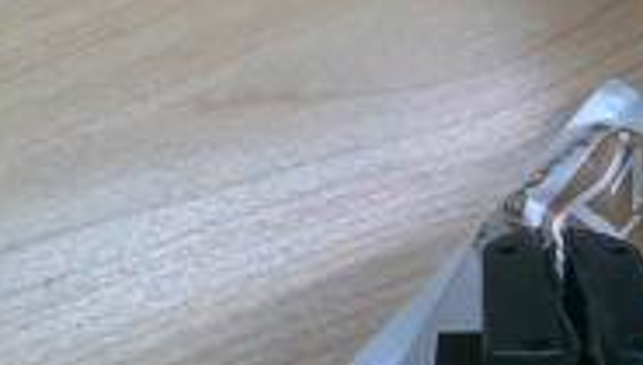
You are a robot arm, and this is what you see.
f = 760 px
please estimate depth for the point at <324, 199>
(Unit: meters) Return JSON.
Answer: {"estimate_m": 0.13}
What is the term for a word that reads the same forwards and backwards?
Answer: Such a word is called a palindrome.
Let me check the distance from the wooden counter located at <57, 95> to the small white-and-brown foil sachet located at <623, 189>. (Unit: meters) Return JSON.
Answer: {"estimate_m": 0.10}
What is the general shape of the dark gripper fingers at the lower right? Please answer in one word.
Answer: Rectangular
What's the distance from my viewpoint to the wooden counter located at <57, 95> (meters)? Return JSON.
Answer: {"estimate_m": 0.14}
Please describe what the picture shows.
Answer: The picture shows a dark gripper at the lower right beside a white-and-brown packet on a pale surface with visible grain.
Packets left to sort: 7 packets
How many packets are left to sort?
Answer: 7 packets
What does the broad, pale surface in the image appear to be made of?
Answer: Light-coloured wood
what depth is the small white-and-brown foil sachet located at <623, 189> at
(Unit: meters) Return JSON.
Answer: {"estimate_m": 0.11}
